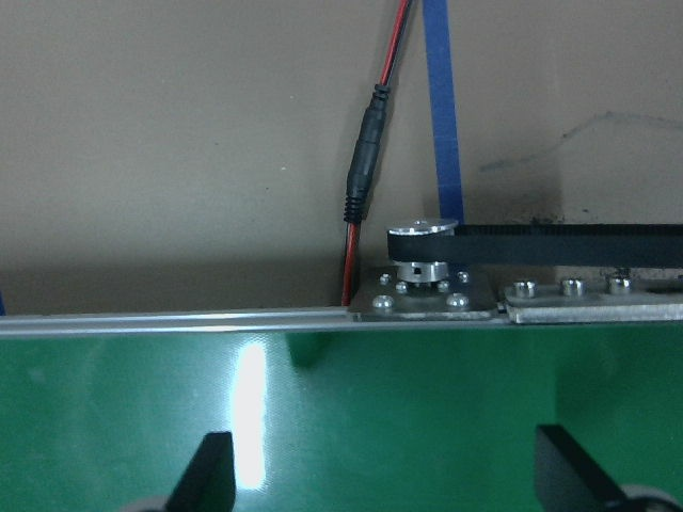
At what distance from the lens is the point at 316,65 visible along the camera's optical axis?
0.215 m

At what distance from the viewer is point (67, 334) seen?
0.593ft

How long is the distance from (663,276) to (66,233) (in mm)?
259

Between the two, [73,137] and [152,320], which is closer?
[152,320]

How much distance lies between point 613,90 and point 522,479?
0.153 metres

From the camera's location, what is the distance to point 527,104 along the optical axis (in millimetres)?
204

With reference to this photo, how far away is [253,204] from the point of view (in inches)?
9.08

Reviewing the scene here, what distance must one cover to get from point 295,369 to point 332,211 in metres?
0.082

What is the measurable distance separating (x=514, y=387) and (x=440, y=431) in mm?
29

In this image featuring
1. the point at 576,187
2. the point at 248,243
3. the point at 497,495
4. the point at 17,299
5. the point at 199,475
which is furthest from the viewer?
the point at 17,299

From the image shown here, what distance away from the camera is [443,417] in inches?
6.42

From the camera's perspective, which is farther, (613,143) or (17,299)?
(17,299)

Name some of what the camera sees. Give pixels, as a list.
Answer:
- red-black cable [363,161]

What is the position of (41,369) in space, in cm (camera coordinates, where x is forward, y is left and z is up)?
(18.6, 11.6, -4.4)

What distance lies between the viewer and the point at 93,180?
0.242 m

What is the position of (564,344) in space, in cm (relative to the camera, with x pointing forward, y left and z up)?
(15.1, -6.6, -2.8)

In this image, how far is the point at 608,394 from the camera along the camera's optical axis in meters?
0.152

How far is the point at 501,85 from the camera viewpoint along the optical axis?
205 mm
